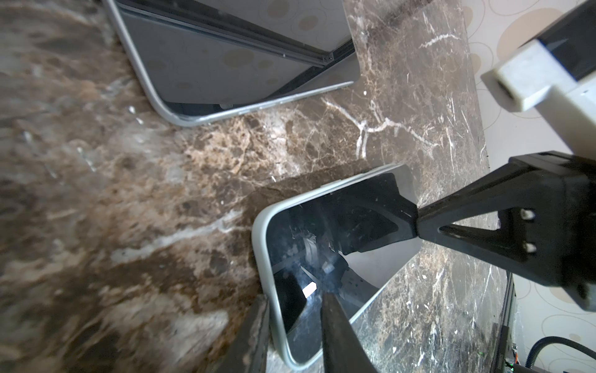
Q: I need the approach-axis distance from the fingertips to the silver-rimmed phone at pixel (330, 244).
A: 0.029 m
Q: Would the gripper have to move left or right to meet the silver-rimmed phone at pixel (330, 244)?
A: Right
